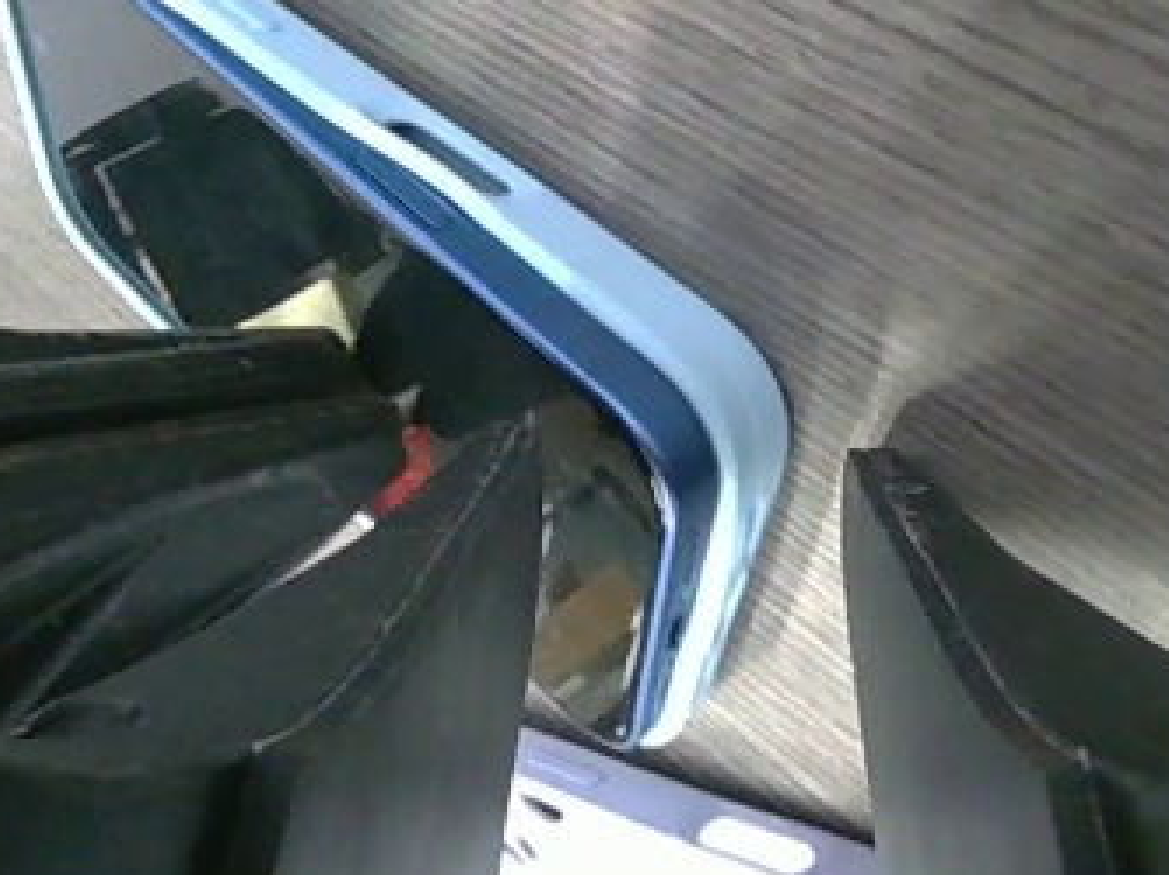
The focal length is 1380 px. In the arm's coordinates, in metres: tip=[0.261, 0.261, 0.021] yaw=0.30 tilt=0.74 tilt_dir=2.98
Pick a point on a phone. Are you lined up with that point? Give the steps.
Phone: at (239, 169)
Going straight down, the gripper lands at: (689, 472)
Offset right in the picture: about -0.084 m
Offset up in the picture: about 0.009 m
Picture right, in the arm's axes = (cos(yaw), sin(yaw)) = (cos(0.30), sin(0.30)) = (0.955, 0.296)
Picture up, in the arm's axes = (-sin(yaw), cos(yaw)) = (-0.296, 0.955)
Move = offset right * picture right + offset up * picture up = -0.084 * (0.955, 0.296) + 0.009 * (-0.296, 0.955) = (-0.083, -0.016) m
New position = tip + move = (0.261, 0.261) + (-0.083, -0.016) = (0.178, 0.245) m
Distance to move = sqrt((-0.083)^2 + (-0.016)^2) = 0.085 m
Lined up (within 0.02 m)? 0.085 >= 0.02, so no
